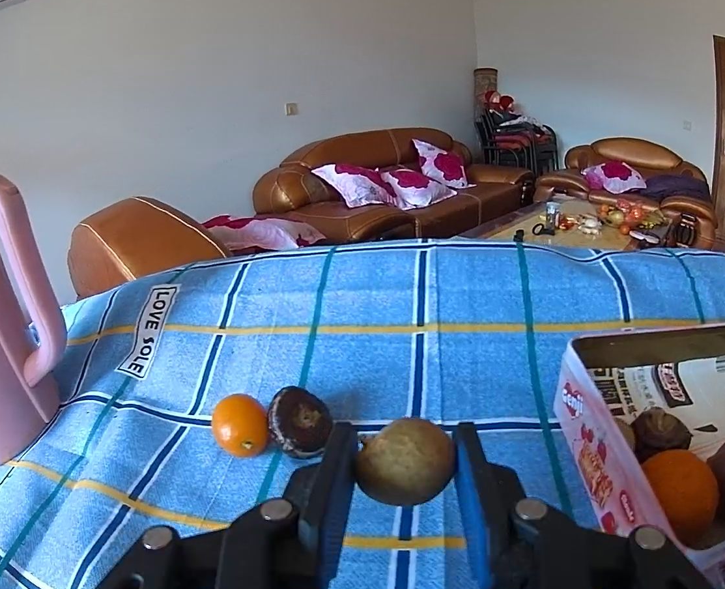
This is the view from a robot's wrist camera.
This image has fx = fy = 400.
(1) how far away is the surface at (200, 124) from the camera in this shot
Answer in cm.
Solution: 206.6 centimeters
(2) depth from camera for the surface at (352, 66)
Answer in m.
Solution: 2.726 meters
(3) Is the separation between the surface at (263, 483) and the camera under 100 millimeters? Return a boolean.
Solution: False
